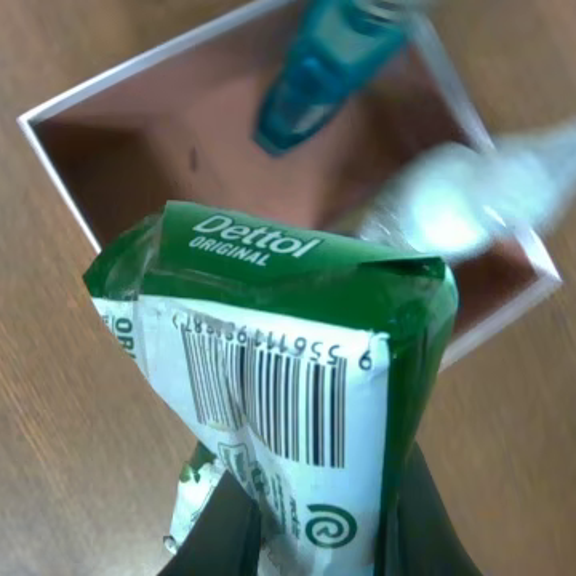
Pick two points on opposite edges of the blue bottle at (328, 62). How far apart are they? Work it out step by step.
Real size: about 3.2 cm
Edges: (299, 35), (356, 89)
Apparent size = sqrt((356 - 299)^2 + (89 - 35)^2) = 79 px
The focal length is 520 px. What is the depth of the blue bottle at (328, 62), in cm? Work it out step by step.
Distance from the camera = focal length * real size / apparent size = 520 * 3.2 / 79 = 21.1 cm
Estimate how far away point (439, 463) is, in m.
0.352
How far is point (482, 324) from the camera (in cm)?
27.5
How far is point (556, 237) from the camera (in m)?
0.376
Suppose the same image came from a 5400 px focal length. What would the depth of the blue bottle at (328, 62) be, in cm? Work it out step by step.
Distance from the camera = focal length * real size / apparent size = 5400 * 3.2 / 79 = 218.7 cm
